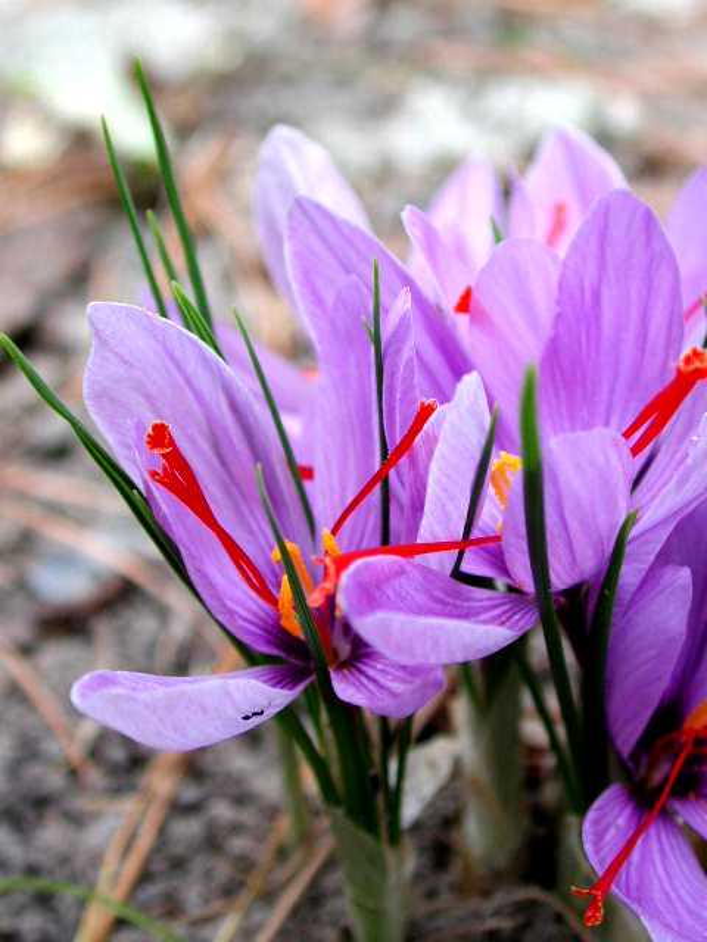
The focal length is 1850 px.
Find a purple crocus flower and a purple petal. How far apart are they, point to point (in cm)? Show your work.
Purple crocus flower: pixel (227, 518), depth ~ 20.4 cm
Purple petal: pixel (208, 443), depth ~ 20.1 cm
Offset in the image plane ~ 0.8 cm
Depth offset = 20.4 - 20.1 = 0.3 cm
Straight-line distance = sqrt(offset in the image plane**2 + depth offset**2) = sqrt(0.8**2 + 0.3**2) = 0.9 cm
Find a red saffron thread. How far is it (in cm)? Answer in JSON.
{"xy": [635, 836], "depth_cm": 19.6}
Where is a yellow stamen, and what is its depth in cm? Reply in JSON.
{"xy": [286, 589], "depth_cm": 19.9}
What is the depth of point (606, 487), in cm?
18.0
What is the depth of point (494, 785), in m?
0.24
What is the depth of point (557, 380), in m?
0.20
